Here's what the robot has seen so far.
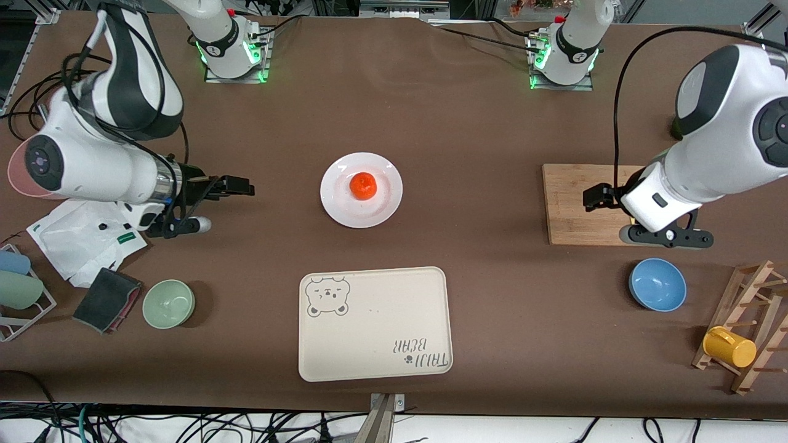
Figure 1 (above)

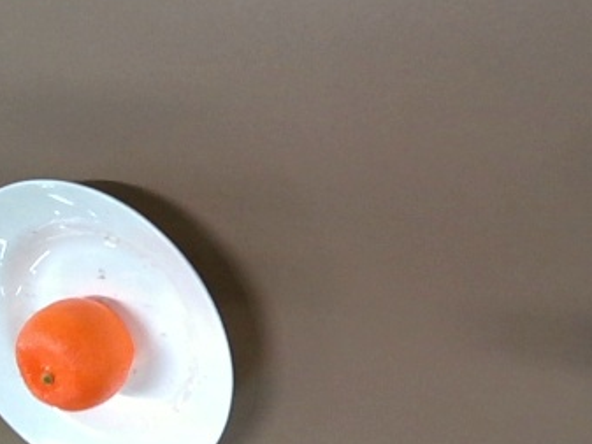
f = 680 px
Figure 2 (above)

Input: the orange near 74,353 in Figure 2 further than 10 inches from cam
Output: Yes.
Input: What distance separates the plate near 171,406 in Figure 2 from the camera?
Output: 18.3 inches.
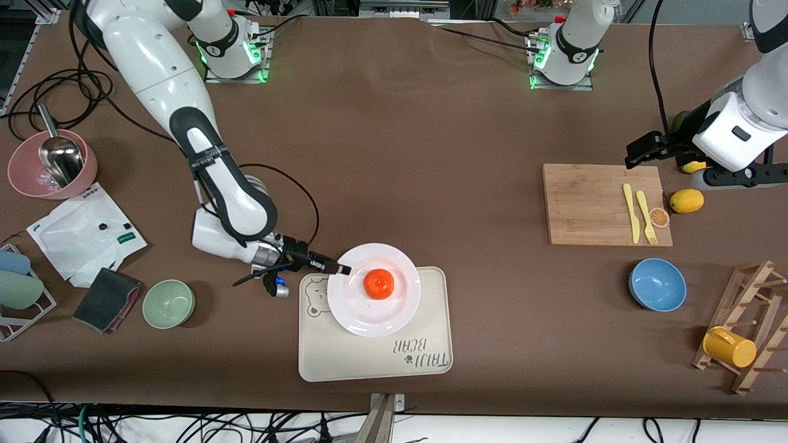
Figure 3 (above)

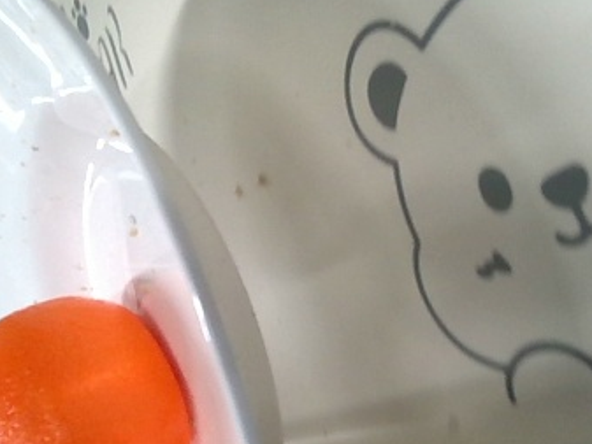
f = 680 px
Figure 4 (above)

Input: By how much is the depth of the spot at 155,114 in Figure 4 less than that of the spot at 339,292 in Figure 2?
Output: 4.5 inches.
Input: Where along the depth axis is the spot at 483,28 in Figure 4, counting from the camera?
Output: 5.6 inches.
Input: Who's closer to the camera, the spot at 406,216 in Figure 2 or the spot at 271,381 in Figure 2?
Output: The spot at 406,216 in Figure 2.
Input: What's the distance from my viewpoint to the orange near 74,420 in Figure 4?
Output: 7.3 inches.
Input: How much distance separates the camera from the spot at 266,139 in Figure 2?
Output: 15.6 inches.
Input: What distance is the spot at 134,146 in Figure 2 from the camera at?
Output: 17.0 inches.
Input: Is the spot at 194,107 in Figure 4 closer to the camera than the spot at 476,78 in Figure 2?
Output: Yes.
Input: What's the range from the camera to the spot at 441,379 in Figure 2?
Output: 15.7 inches.
